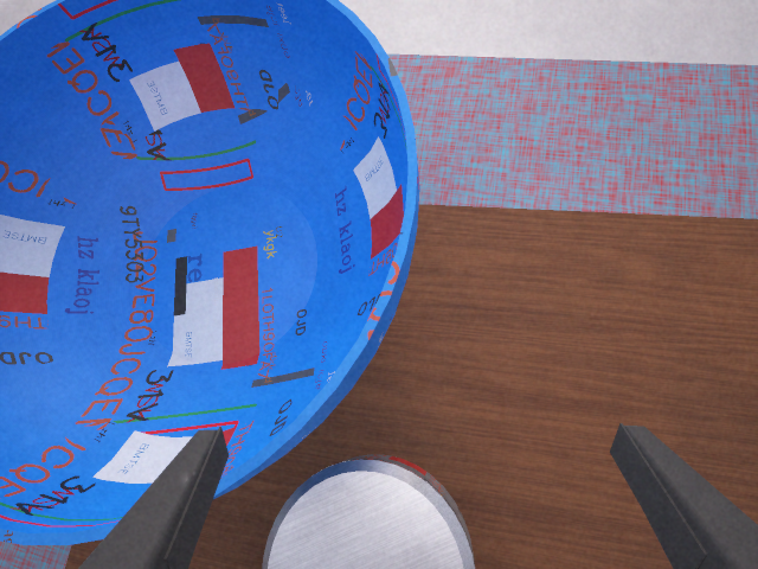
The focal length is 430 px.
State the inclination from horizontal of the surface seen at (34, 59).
84 deg.

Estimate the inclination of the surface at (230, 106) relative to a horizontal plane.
47 deg.

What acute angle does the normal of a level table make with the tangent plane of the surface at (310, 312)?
58 deg.

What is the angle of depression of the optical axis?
70 deg.

